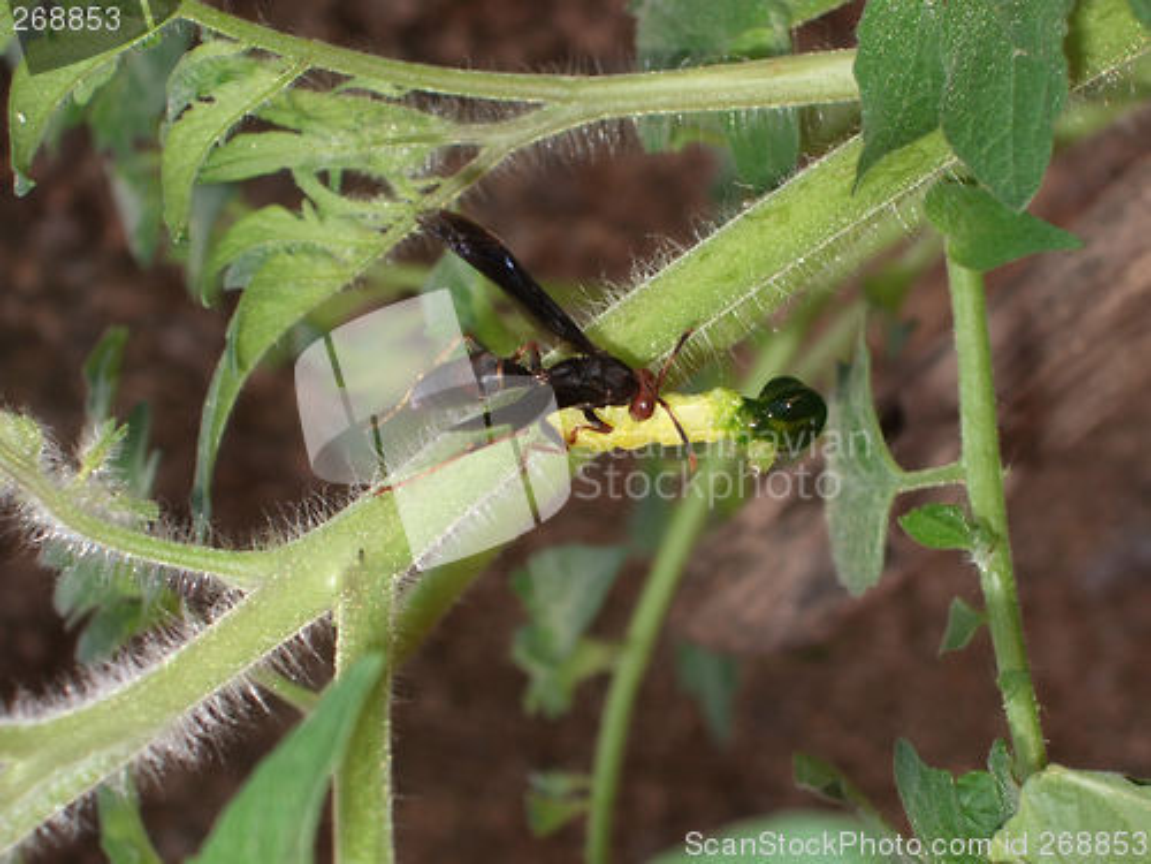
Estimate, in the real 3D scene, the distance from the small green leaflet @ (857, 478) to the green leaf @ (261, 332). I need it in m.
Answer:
Approx. 0.050 m
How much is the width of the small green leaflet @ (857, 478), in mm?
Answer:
Approx. 6 mm
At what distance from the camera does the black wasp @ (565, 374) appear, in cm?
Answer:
Approx. 12.5 cm
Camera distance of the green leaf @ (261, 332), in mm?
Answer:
Approx. 125 mm
